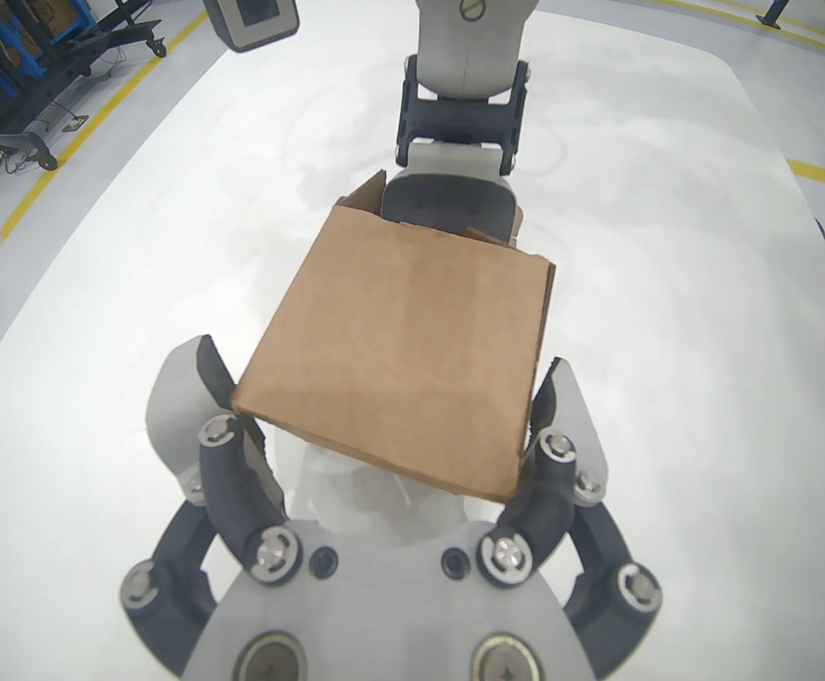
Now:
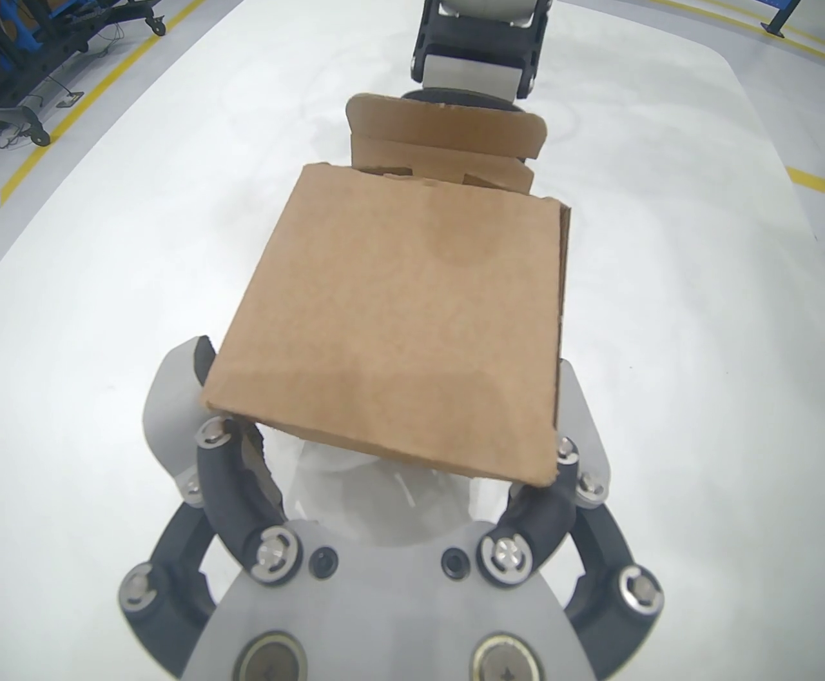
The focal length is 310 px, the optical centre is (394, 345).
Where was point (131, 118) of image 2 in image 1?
[141, 158]
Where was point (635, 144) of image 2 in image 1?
[626, 164]
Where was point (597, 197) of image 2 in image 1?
[588, 221]
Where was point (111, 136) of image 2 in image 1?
[122, 176]
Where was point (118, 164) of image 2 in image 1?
[131, 204]
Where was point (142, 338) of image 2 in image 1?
hidden
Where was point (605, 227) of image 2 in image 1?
[596, 250]
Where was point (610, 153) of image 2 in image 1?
[600, 175]
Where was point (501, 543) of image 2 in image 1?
on the gripper
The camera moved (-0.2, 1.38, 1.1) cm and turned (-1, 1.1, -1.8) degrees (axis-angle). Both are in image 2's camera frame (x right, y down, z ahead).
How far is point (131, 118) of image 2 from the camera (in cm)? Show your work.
Match in image 1: (141, 158)
Lens distortion: too large to triangulate
Depth by eye ≈ 24.3 cm
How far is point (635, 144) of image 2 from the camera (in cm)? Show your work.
Match in image 1: (626, 164)
Lens distortion: too large to triangulate
Depth by eye ≈ 24.0 cm
